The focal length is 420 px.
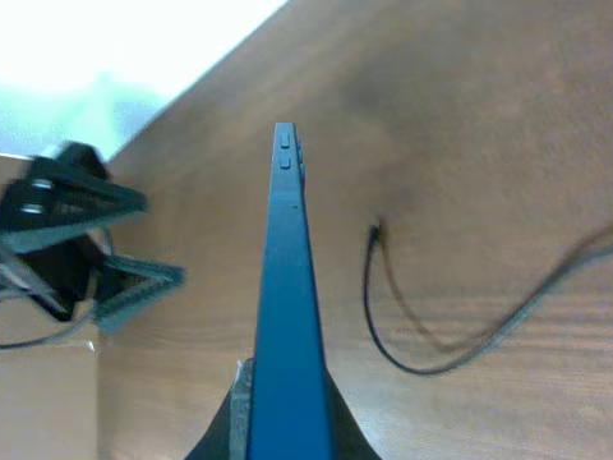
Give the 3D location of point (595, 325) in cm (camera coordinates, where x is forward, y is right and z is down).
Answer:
(26.4, 18.2, 6.0)

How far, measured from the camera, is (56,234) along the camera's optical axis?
0.243m

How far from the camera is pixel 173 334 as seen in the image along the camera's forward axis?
0.665 m

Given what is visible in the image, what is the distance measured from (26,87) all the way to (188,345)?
48.9 centimetres

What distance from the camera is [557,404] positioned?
27.5cm

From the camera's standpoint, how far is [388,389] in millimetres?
368

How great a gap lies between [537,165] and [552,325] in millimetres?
110

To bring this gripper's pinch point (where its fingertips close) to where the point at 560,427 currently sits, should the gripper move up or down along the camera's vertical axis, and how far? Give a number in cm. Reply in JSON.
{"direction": "down", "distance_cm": 9.4}

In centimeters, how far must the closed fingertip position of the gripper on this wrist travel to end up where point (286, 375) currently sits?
2.6

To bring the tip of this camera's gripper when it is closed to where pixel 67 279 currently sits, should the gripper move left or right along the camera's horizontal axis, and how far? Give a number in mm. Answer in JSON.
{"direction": "left", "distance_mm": 183}

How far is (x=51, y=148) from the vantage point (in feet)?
2.842

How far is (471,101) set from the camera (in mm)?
335

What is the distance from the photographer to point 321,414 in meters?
0.066

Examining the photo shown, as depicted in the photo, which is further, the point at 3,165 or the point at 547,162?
the point at 3,165

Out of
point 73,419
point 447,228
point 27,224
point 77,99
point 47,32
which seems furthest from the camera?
point 73,419

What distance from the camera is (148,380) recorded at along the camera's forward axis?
71.8 centimetres

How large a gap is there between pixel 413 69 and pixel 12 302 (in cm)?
88.4

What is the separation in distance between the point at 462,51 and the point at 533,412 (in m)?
0.279

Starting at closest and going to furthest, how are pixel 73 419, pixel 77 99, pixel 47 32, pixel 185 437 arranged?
pixel 47 32 → pixel 185 437 → pixel 77 99 → pixel 73 419

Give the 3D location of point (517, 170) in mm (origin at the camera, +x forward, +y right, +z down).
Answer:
(306, 154, -43)

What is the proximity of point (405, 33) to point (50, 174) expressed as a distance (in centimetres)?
32.2

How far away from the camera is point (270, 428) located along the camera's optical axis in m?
0.063

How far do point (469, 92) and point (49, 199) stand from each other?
12.54 inches

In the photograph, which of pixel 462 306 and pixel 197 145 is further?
pixel 197 145

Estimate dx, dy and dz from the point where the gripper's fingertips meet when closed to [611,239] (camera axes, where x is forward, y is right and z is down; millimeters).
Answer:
(167, 193, -29)

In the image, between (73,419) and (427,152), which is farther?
(73,419)

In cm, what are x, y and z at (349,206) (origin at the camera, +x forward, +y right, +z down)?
(41.8, 4.2, -2.4)
